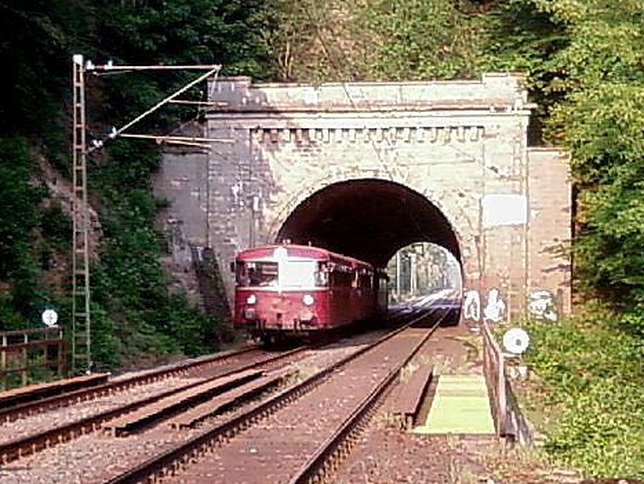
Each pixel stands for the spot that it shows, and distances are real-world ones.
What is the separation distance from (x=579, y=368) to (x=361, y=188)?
1506 cm

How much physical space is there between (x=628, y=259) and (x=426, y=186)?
1023cm

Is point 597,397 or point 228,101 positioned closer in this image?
point 597,397

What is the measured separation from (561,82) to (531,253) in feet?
16.2

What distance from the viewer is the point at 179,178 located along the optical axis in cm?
3416

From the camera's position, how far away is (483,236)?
110 ft

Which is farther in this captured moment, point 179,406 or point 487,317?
point 487,317

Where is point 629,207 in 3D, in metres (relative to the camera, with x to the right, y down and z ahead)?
(5.82, -0.65, 22.25)

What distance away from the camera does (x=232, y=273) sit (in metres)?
33.8

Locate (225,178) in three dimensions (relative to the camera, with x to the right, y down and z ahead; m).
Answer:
(-2.78, -1.83, 33.91)

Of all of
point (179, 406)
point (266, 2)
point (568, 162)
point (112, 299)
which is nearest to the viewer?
point (179, 406)

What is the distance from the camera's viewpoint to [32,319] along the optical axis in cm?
2279

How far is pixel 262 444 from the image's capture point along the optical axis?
522 inches

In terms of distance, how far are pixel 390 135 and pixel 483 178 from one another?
2926 millimetres

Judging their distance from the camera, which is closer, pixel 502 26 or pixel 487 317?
pixel 487 317

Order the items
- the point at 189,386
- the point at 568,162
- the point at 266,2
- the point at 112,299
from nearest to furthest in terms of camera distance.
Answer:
the point at 189,386 < the point at 112,299 < the point at 568,162 < the point at 266,2

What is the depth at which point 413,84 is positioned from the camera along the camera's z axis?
33707 millimetres

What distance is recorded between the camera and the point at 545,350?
25.1 metres

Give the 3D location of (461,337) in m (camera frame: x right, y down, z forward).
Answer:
(4.03, 2.75, 33.91)

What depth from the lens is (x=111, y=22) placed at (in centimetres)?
3435

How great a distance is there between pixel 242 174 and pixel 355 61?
9635mm

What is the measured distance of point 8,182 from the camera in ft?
79.3

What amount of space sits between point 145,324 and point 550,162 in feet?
40.9
